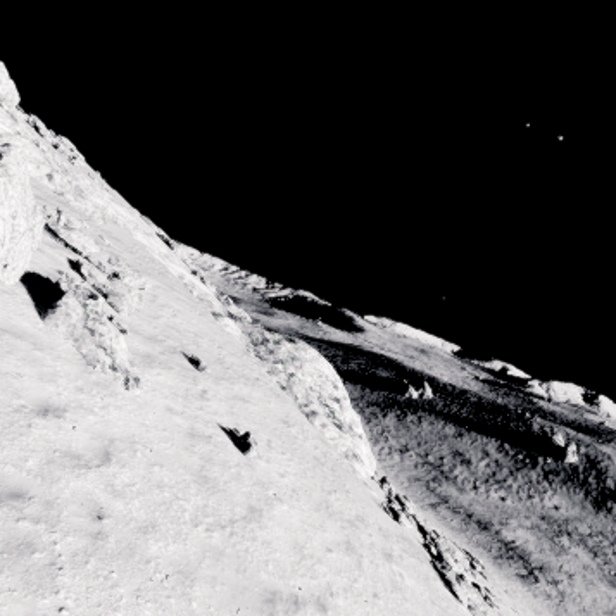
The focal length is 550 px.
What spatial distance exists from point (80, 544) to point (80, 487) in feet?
3.49

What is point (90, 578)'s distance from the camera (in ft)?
18.2

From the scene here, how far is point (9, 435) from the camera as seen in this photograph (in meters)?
6.70

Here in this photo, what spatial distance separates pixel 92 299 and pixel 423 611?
9.96 meters

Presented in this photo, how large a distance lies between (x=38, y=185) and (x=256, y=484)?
48.4 ft

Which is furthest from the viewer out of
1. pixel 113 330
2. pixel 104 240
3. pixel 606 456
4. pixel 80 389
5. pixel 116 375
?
pixel 606 456

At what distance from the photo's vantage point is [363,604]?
9899 mm

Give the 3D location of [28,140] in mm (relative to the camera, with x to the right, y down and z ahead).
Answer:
(-11122, -6545, 21343)

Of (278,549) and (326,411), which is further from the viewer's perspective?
(326,411)

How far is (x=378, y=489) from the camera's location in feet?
71.3

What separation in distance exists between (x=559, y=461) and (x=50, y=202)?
78305 mm

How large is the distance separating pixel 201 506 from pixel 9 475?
11.2 feet

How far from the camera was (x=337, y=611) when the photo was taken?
352 inches

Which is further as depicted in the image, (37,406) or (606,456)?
(606,456)

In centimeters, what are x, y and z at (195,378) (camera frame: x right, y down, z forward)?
(-302, 192, 1426)

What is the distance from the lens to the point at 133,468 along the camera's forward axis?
8.19 m

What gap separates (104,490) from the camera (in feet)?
23.4

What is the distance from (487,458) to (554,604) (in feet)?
116

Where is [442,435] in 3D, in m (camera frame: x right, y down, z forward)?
(18.11, 18.06, 77.90)

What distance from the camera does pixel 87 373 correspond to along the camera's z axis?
982 centimetres

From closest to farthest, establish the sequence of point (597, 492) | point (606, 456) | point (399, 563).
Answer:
point (399, 563), point (597, 492), point (606, 456)

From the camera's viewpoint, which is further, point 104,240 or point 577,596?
point 577,596

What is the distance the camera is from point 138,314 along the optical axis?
1543 cm
